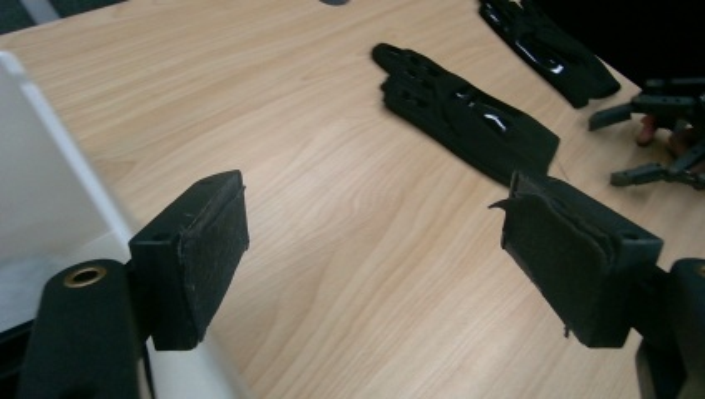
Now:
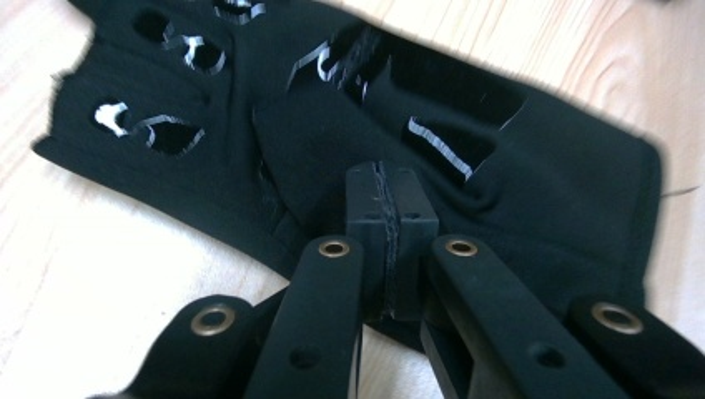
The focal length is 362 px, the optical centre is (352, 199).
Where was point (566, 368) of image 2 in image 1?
on the gripper
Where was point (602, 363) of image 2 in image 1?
on the gripper
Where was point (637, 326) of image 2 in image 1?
on the gripper
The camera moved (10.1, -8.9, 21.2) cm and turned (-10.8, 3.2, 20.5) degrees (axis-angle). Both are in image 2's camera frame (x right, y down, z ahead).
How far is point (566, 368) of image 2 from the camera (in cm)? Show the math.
Same point in image 1: it moves with the camera, so can't triangulate
Depth ≈ 4.6 cm
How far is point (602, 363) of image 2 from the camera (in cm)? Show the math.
Same point in image 1: it moves with the camera, so can't triangulate
Depth ≈ 5.2 cm
